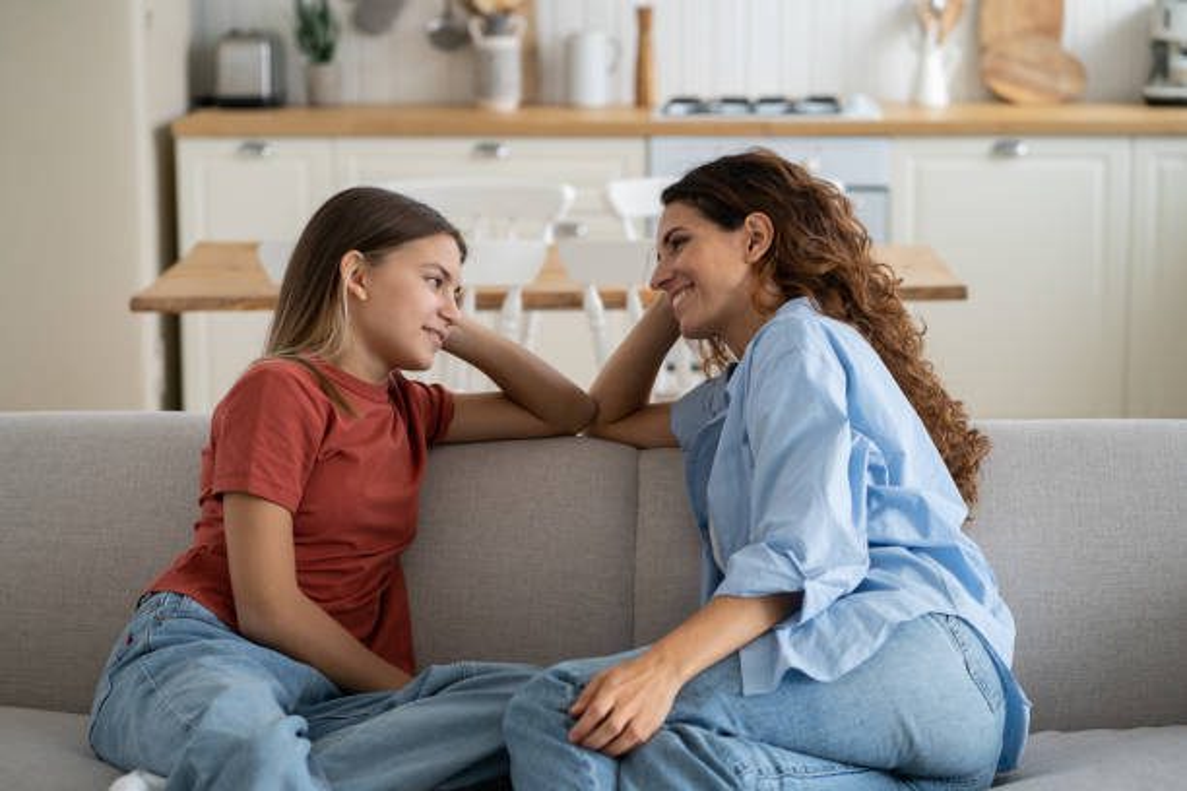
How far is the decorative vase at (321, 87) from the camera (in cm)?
546.9
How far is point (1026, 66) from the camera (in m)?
5.453
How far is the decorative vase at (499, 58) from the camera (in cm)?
529.7
